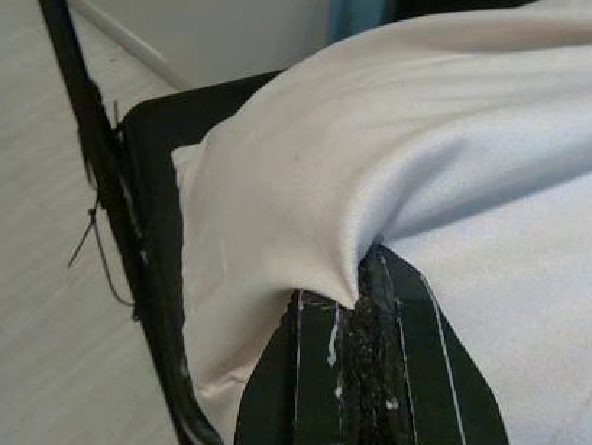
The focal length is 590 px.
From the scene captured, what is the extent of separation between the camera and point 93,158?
18.59 inches

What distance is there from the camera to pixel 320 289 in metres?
0.092

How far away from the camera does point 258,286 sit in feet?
0.339

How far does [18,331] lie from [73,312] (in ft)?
0.264

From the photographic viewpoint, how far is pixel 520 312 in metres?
0.109

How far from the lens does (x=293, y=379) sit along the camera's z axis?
79 mm

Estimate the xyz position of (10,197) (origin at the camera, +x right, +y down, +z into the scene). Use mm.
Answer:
(-479, -41, 974)

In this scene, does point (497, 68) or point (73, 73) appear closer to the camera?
point (497, 68)

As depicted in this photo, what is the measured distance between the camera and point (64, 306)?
0.889 meters

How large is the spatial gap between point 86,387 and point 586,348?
2.725ft

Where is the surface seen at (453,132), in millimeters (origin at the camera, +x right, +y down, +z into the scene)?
(29, -17, 110)

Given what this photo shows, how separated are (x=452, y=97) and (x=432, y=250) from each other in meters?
0.042

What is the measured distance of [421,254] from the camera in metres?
0.112

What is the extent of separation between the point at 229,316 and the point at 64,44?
0.377m

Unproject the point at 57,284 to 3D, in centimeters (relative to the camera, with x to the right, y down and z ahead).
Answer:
(-36.7, 9.5, 90.5)

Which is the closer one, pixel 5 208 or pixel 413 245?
pixel 413 245

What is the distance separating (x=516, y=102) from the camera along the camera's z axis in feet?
0.428

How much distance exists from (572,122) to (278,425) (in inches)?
3.50

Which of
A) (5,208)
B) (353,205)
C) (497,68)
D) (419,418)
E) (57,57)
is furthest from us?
(5,208)

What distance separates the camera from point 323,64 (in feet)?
0.613

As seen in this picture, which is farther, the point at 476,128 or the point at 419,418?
the point at 476,128

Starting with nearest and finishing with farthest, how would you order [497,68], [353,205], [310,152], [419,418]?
[419,418]
[353,205]
[310,152]
[497,68]

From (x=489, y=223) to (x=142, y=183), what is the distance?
0.461m
